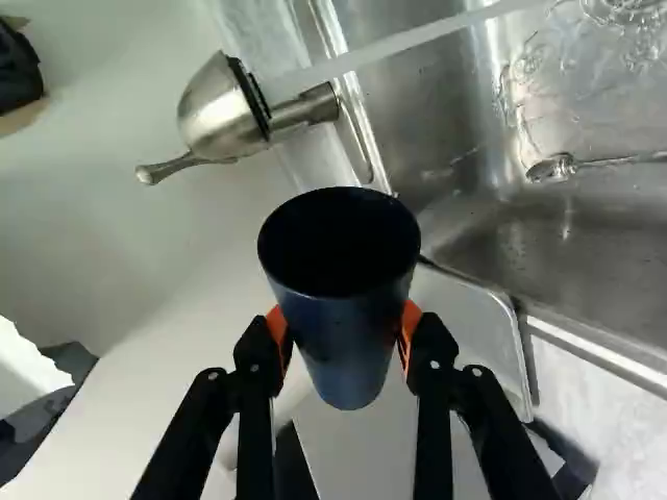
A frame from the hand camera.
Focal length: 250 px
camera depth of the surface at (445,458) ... 87 millimetres.
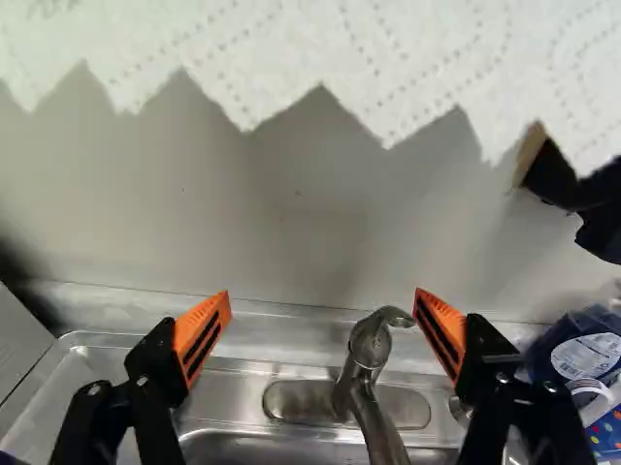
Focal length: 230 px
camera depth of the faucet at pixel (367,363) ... 259 millimetres.
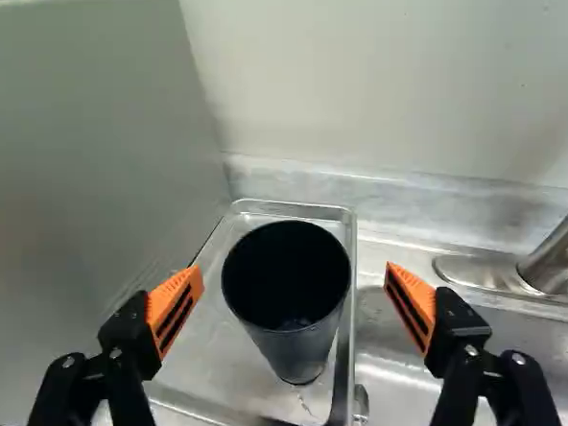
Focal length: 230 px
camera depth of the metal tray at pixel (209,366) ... 262 millimetres.
